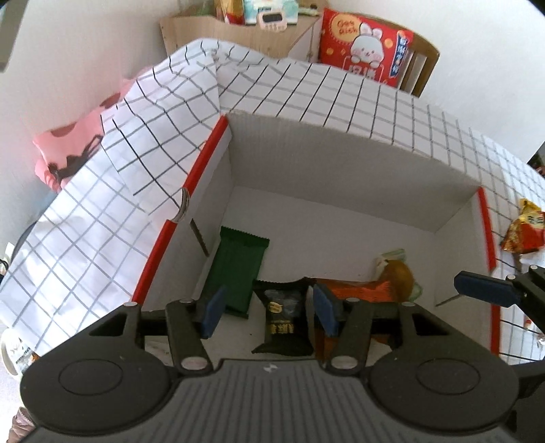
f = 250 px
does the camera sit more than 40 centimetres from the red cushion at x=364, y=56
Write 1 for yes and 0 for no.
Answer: 1
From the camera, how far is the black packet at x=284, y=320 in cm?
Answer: About 20.8 centimetres
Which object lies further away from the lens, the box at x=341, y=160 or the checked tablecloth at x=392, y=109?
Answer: The checked tablecloth
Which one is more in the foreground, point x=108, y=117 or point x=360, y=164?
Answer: Point x=360, y=164
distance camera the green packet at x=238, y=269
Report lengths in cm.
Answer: About 25.1 centimetres
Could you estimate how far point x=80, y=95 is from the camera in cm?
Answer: About 36.8 centimetres
